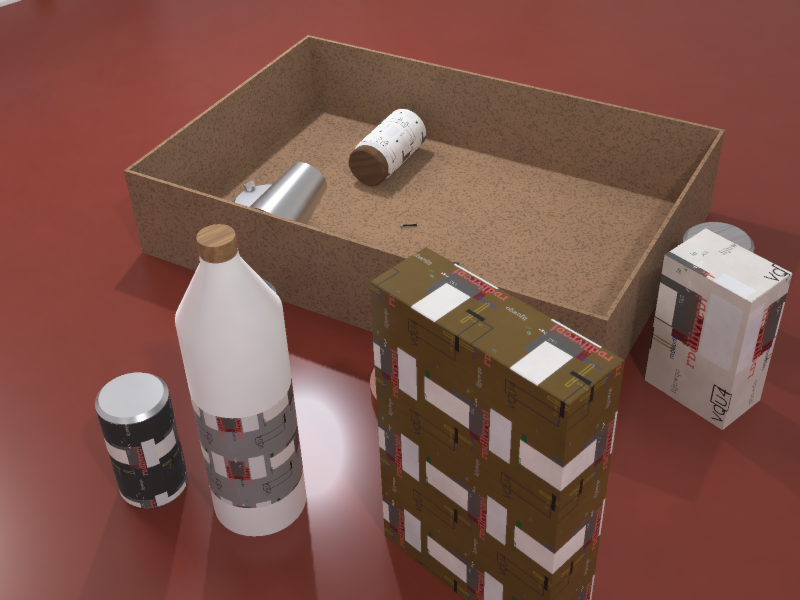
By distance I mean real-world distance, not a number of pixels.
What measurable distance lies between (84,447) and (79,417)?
45 mm

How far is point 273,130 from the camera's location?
1521mm

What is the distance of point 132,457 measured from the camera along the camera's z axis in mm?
974

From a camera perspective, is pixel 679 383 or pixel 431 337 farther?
pixel 679 383

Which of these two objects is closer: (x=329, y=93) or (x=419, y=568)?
(x=419, y=568)

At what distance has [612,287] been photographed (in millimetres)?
1258

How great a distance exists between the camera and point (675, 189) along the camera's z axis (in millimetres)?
1377

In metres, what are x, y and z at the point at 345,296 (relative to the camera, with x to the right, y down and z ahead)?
(-0.061, -0.004, 1.202)

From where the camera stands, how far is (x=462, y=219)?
1374 millimetres

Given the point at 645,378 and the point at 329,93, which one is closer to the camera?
the point at 645,378

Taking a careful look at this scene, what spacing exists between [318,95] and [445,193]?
0.957ft

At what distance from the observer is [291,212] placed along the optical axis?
126.5 cm

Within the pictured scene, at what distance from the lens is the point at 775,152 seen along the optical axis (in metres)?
1.482

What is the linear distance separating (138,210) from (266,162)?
24.9cm

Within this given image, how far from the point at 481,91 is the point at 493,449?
2.492 ft

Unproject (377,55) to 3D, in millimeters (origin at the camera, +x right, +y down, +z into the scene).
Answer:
(-31, -338, 1489)

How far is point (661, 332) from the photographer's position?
108.7 centimetres
